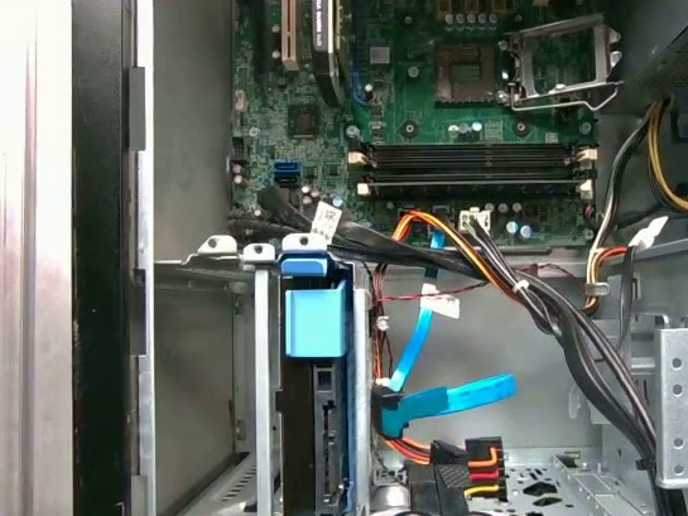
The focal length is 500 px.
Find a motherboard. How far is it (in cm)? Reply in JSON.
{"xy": [388, 100], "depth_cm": 33.7}
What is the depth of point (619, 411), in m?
0.224
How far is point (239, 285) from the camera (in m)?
0.342
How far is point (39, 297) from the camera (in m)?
0.357
